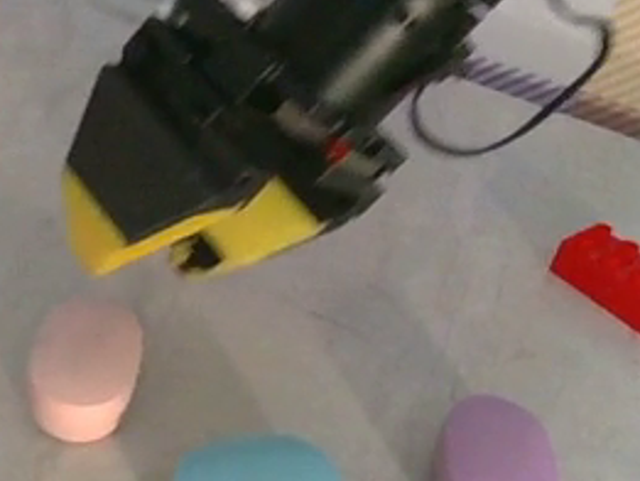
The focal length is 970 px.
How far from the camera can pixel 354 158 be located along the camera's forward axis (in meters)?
0.340

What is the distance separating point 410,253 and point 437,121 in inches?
5.95

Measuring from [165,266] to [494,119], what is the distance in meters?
0.282

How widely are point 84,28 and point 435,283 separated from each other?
0.307 meters

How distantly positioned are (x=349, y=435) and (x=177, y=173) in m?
0.148

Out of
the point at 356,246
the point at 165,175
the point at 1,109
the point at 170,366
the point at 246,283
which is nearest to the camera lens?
the point at 165,175

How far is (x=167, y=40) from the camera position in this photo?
0.990 feet

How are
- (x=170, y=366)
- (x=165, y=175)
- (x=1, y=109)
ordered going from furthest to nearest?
(x=1, y=109), (x=170, y=366), (x=165, y=175)

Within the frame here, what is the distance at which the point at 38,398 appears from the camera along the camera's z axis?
34.1 cm

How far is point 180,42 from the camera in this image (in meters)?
0.304

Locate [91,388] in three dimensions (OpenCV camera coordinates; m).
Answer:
(-0.083, 0.054, 0.343)

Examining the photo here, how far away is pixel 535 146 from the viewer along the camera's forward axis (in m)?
0.624

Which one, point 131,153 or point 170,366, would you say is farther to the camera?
point 170,366

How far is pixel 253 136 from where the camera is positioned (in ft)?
1.016

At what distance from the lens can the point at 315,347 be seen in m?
0.426

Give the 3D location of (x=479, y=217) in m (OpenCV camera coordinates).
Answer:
(0.085, -0.013, 0.542)

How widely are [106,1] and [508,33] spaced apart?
0.445 meters

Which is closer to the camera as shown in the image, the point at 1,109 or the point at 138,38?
the point at 138,38

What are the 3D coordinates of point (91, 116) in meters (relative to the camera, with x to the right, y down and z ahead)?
(-0.073, -0.040, 0.303)

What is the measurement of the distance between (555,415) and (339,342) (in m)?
0.095

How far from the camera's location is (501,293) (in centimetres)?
49.0

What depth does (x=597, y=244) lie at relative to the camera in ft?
1.651

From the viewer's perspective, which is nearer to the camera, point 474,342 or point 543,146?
point 474,342
